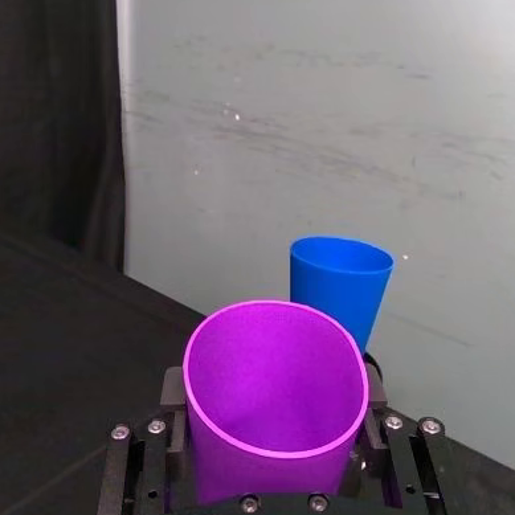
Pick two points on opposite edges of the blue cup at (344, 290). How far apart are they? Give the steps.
Real size ≈ 5.5 cm
Opposite edges: (290, 273), (380, 302)
Apparent size = √((380 - 290)² + (302 - 273)²) = 95 px
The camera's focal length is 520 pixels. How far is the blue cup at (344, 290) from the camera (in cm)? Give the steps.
Depth = focal length · real size / apparent size = 520 · 5.5 / 95 = 30.1 cm
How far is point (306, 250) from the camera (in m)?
0.343
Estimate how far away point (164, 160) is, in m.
1.006
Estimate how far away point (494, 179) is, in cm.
61.9
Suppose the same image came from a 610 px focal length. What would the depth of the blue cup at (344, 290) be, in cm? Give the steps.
Depth = focal length · real size / apparent size = 610 · 5.5 / 95 = 35.3 cm
